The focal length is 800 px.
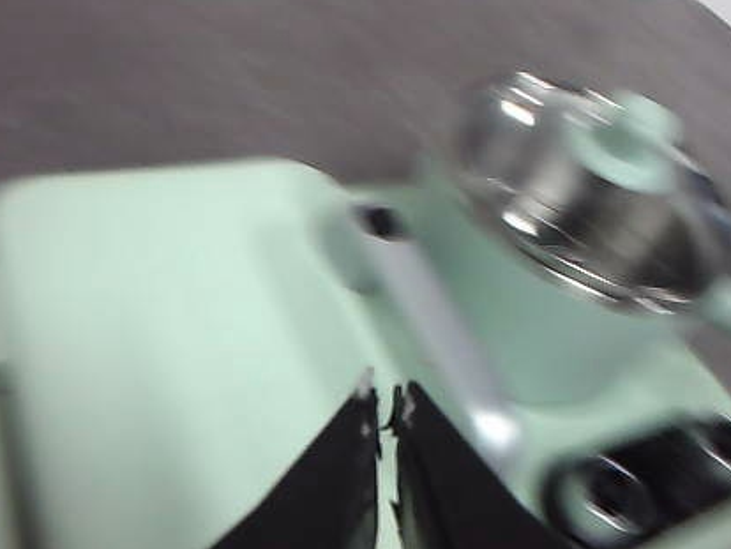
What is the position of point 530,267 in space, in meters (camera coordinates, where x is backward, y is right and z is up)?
(-0.332, 0.069, 0.003)

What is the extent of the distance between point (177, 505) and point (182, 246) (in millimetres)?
117

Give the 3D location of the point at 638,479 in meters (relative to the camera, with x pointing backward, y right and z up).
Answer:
(-0.376, 0.126, -0.094)

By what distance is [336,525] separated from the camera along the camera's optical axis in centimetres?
8.5

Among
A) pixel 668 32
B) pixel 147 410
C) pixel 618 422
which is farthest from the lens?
pixel 668 32

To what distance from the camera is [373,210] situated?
34.3 cm

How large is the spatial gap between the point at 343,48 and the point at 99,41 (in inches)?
7.89

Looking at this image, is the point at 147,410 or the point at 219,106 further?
the point at 219,106

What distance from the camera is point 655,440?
1.309 feet

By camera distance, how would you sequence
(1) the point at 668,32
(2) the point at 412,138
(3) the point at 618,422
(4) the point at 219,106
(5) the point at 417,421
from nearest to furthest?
1. (5) the point at 417,421
2. (3) the point at 618,422
3. (4) the point at 219,106
4. (2) the point at 412,138
5. (1) the point at 668,32

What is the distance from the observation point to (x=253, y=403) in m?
0.308

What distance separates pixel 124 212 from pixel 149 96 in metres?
0.222

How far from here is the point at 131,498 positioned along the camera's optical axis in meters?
0.272

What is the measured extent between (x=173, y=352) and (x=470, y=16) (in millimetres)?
593

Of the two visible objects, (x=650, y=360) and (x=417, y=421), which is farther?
(x=650, y=360)

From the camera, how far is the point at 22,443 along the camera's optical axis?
28.3 cm

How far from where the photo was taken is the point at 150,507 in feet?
0.892

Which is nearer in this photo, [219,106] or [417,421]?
[417,421]

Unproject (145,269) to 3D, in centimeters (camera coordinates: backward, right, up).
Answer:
(-33.5, -9.1, 0.2)

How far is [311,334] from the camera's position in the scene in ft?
1.109

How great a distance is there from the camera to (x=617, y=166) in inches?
13.96

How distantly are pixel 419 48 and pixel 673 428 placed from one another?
0.430 metres

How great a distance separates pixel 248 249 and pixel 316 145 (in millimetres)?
226
